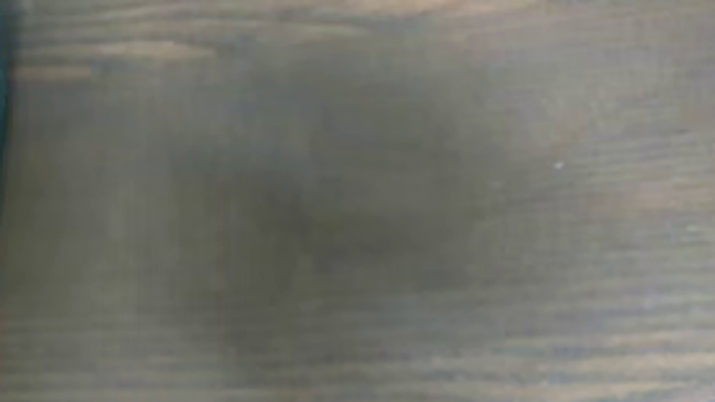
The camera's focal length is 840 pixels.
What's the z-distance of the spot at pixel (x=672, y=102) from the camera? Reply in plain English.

The distance from the camera to the spot at pixel (x=672, y=102) is 0.389 meters.

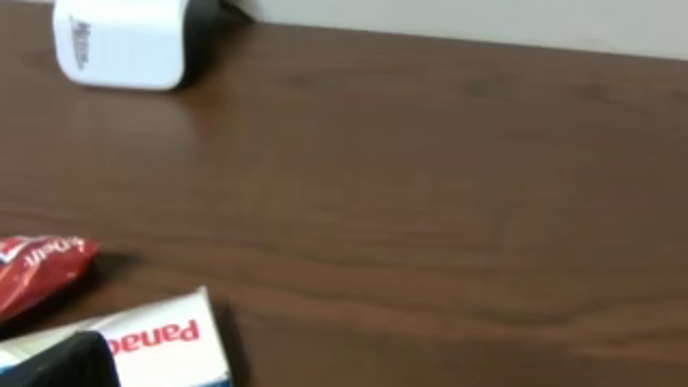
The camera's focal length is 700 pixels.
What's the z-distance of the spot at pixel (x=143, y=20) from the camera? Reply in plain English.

The distance from the camera to the spot at pixel (x=143, y=20) is 0.478 meters.

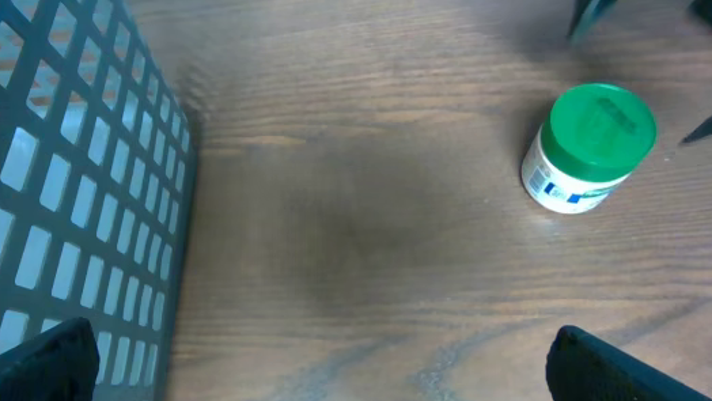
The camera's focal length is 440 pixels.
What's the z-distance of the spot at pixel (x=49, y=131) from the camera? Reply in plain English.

The distance from the camera to the spot at pixel (x=49, y=131) is 0.195 meters.

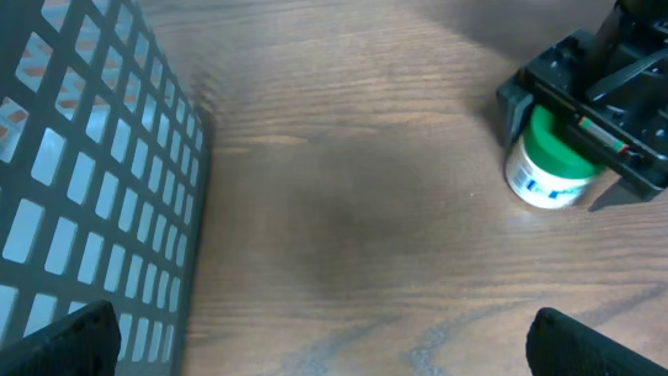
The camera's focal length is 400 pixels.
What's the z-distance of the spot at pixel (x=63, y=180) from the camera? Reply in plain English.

The distance from the camera to the spot at pixel (x=63, y=180) is 0.192 meters.

